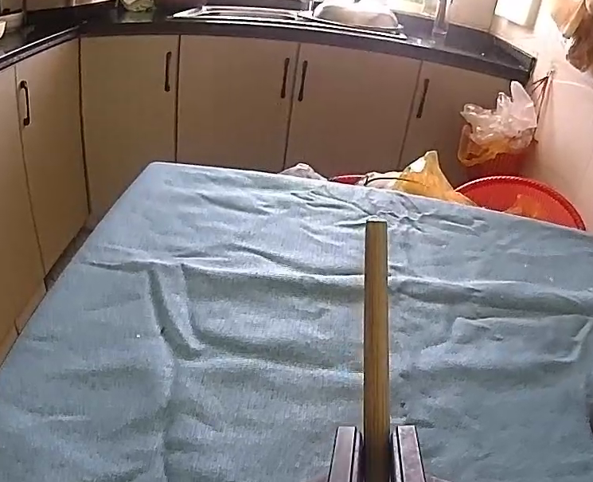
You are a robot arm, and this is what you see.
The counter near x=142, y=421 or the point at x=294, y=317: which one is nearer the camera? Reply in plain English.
Comparing how far the counter near x=142, y=421 and the point at x=294, y=317 are from the camera, the nearer is the counter near x=142, y=421.
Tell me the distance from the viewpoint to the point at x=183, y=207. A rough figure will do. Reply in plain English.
The camera sees the point at x=183, y=207 at a depth of 53 cm.
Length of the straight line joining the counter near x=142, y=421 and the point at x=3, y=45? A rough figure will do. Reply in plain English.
The point at x=3, y=45 lies at a distance from the counter near x=142, y=421 of about 135 cm.
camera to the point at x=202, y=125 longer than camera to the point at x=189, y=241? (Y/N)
Y
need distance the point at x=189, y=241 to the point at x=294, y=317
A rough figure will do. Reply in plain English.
The straight-line distance between the point at x=189, y=241 and the point at x=294, y=317 is 15 cm.
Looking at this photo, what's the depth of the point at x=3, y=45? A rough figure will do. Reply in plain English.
The point at x=3, y=45 is at a depth of 116 cm.
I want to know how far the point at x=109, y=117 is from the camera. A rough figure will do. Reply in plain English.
The camera sees the point at x=109, y=117 at a depth of 155 cm.
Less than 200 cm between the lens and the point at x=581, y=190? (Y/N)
Y
